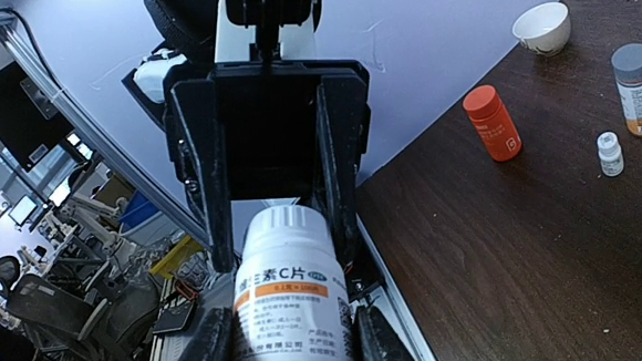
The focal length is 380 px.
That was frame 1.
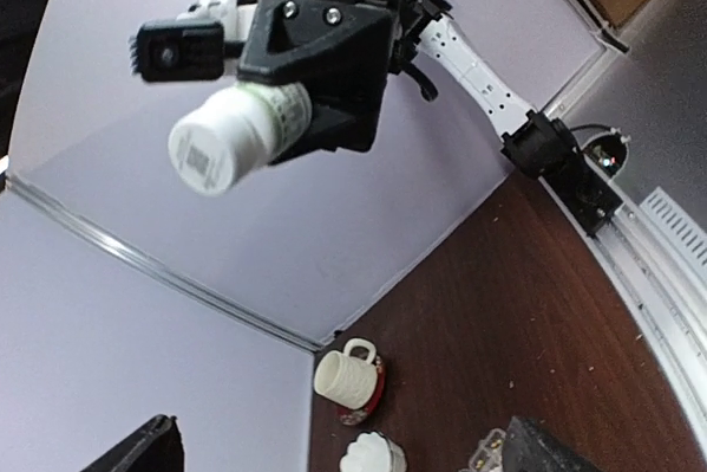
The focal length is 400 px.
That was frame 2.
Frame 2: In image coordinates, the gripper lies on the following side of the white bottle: right.
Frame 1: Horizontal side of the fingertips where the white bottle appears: right
